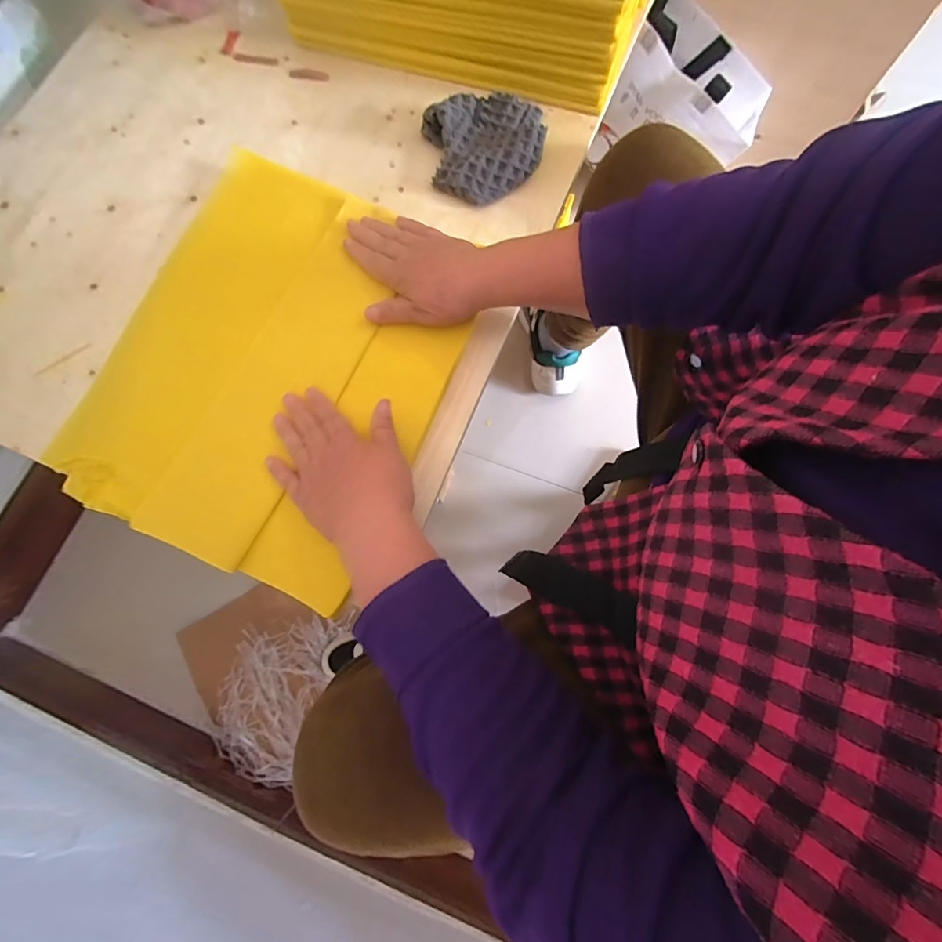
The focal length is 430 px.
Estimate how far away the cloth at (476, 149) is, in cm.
43.8
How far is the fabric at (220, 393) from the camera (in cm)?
39.6
